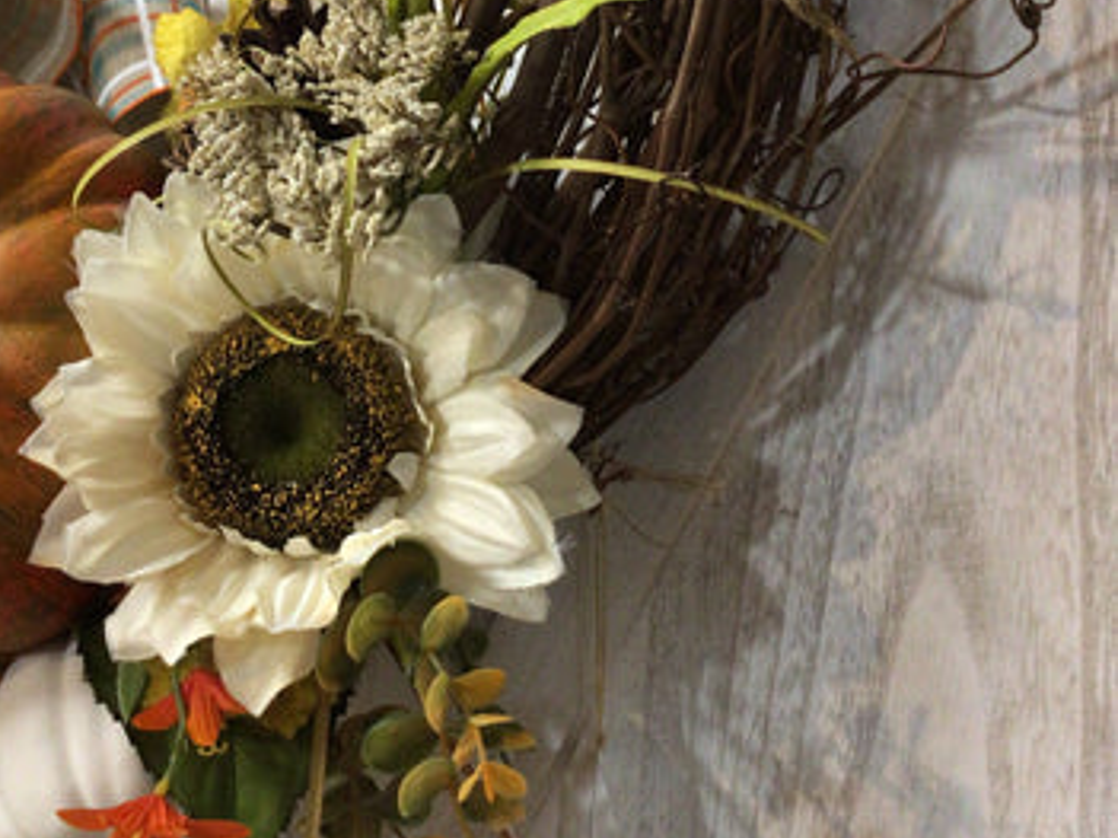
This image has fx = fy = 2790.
**Question:** How wide is the white sunflower @ <301, 434> from the gripper's point of view (mm)? Return JSON.
**Answer:** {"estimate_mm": 149}

**Question:** What's the camera depth reading for the white pumpkin @ <43, 779> (mm)? Return JSON.
**Answer:** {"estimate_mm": 816}

**Question:** dist the white pumpkin @ <43, 779> to the white sunflower @ <301, 434> (mm)? Return JSON.
**Answer:** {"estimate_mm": 142}

**Question:** What depth does the camera see the artificial foliage sprig @ <415, 785> at (mm)? Return JSON.
**Answer:** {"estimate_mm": 747}

